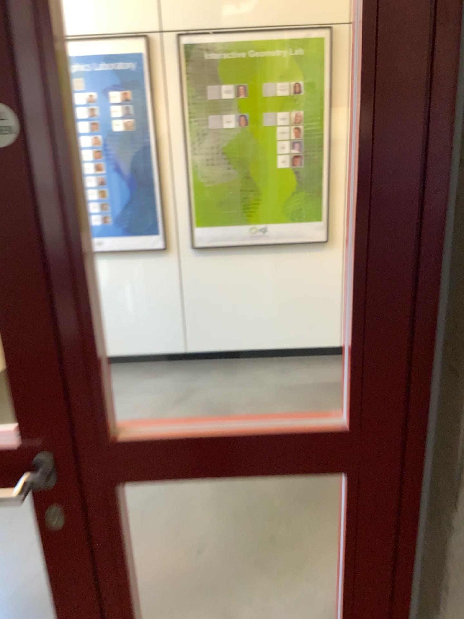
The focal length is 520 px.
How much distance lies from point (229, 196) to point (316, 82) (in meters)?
0.86

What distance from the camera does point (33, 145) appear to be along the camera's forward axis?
2.39 ft

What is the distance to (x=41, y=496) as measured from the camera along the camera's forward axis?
0.90 m

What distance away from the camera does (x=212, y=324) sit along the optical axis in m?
3.69

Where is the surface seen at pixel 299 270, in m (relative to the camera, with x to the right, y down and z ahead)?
(0.47, -0.22, 3.56)

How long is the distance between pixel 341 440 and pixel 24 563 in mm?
1694

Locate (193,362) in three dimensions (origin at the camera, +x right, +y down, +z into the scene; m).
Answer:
(-0.27, 0.43, 3.73)

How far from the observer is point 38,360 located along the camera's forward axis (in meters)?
0.82

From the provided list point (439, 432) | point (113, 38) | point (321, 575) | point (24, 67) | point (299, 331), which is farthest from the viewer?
point (299, 331)

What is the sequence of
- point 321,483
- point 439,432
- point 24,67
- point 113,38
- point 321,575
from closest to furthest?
point 24,67, point 439,432, point 321,575, point 321,483, point 113,38

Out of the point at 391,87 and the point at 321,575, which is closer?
the point at 391,87

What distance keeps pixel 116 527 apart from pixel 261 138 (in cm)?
277

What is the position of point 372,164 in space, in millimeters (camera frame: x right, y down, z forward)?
(199, -195, 737)

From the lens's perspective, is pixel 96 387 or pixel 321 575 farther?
pixel 321 575

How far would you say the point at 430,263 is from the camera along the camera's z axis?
783 mm

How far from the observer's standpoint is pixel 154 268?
3.55 meters

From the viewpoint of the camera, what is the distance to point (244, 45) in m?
3.09

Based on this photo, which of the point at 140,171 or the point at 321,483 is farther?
the point at 140,171

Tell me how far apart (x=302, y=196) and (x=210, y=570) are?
226 cm

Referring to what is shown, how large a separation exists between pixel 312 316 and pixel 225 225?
91 cm

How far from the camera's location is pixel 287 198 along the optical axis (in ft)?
11.0

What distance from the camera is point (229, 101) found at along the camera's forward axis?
10.5ft

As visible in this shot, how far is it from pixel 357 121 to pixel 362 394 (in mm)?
420
